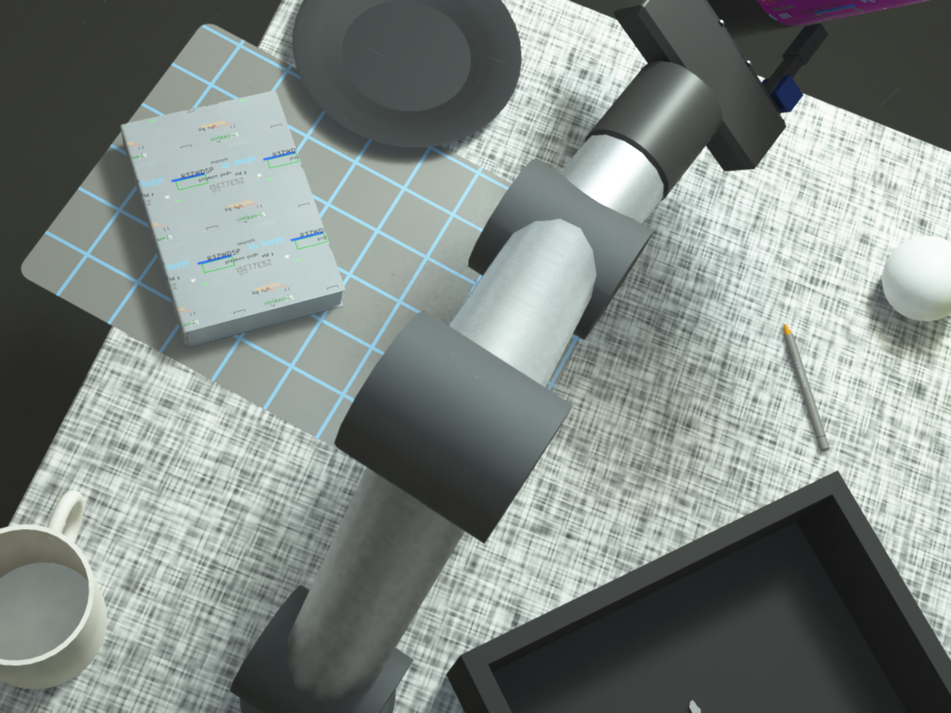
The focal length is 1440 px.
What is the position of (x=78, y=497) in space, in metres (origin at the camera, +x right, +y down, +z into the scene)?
(-0.259, 0.092, 0.939)

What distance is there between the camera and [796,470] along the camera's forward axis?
109.3 cm

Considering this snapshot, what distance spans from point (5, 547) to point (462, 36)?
0.551m

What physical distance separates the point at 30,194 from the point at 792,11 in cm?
116.3

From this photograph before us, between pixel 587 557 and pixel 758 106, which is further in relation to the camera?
pixel 587 557

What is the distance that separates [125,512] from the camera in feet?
3.304

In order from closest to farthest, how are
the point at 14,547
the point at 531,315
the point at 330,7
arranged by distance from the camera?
the point at 531,315 → the point at 14,547 → the point at 330,7

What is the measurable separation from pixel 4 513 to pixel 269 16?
2.496ft

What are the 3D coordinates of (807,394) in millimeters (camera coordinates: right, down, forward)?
(256, 29, 1110)

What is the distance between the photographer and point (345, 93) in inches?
45.12

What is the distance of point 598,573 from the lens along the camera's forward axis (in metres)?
1.040

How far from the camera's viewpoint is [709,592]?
1.044 metres

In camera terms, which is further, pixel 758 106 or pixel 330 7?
pixel 330 7

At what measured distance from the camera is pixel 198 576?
0.998 m

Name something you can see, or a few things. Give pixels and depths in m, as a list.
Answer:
- pen (806, 389): 1.111 m
- plate (408, 66): 1.171 m

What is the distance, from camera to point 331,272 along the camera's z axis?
1065mm

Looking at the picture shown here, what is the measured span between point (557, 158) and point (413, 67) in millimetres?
139

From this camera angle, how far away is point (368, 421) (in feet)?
2.151
